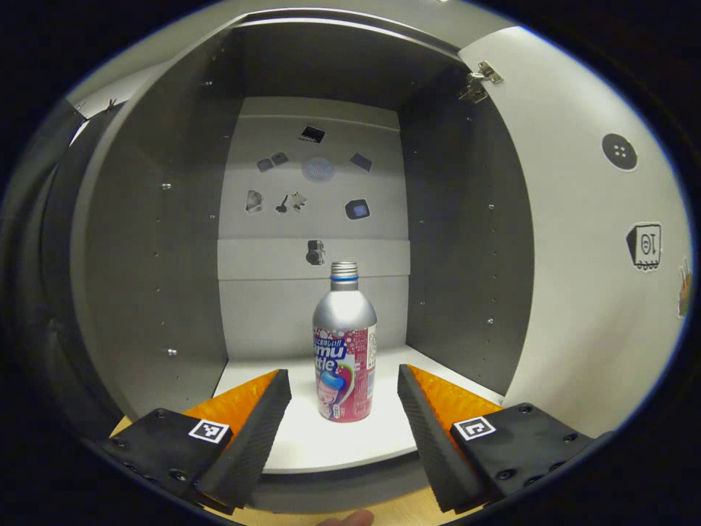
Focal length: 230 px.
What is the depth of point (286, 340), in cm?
40.4
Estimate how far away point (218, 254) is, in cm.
37.2
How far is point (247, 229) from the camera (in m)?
0.393
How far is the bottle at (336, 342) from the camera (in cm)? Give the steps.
Actual size ≈ 6.1 cm
Edges: (313, 342), (377, 342)
Apparent size = 377 - 313 = 64 px
Depth = focal length × actual size / apparent size = 230 × 6.1 / 64 = 21.9 cm
